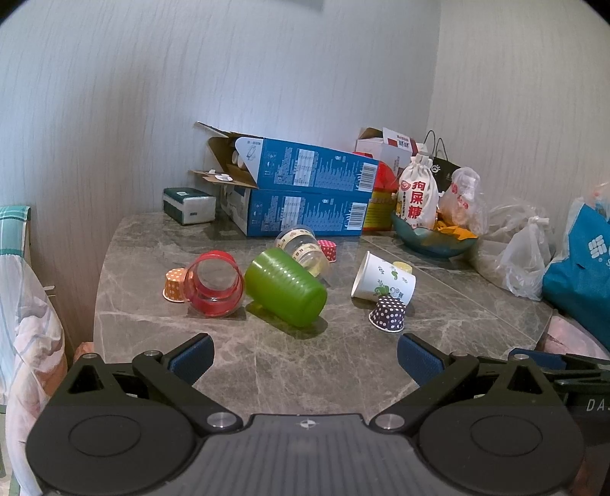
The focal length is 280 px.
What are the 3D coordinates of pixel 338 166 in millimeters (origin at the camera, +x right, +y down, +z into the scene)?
(77, -236, 617)

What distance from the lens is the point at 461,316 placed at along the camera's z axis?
420 mm

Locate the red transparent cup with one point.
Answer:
(214, 284)

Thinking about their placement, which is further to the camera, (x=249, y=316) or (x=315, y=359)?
(x=249, y=316)

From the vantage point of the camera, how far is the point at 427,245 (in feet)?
2.11

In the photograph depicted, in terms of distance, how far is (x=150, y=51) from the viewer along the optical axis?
483 millimetres

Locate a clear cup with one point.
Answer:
[303,248]

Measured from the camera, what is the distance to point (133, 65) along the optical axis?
1.571 feet

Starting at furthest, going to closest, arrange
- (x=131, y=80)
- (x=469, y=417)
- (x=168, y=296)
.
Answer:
(x=131, y=80)
(x=168, y=296)
(x=469, y=417)

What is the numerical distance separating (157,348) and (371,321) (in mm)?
265

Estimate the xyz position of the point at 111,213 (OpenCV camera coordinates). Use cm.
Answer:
(-51.4, -15.2, 62.0)

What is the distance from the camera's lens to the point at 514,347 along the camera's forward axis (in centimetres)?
34.6

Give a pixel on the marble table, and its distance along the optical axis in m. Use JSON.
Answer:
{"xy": [267, 366], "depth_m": 0.267}

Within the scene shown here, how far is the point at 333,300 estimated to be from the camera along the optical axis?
0.41 m

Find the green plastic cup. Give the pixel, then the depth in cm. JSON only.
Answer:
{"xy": [285, 292], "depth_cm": 31.4}

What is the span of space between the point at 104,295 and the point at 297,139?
0.72 metres

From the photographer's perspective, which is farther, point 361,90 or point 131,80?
point 361,90

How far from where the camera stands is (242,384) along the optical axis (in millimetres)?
240

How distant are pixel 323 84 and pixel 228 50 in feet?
1.08

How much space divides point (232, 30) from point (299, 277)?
2.430ft

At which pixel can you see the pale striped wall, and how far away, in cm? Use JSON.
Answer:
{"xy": [153, 95], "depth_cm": 55.0}

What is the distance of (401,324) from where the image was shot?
36.2 cm
